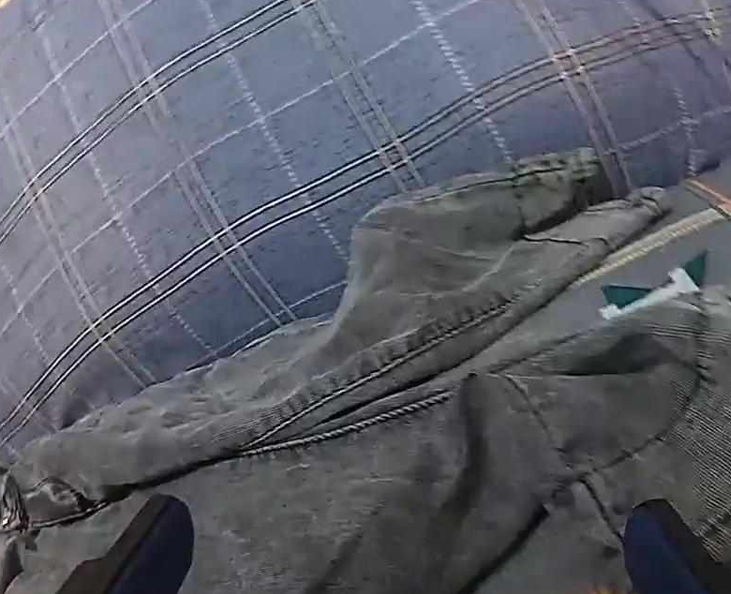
**Camera distance of point <309, 191>?**
16.9 inches

**Which has the lower depth value, point <473, 510> or point <262, 175>?**
point <473, 510>

**Depth to point <203, 241>, please.**
17.5 inches

**For point <181, 385> and point <702, 234>, which is farther from the camera?**
point <181, 385>

**Does the gap between the lens and point <335, 3> exceed 6.6 inches?**
yes

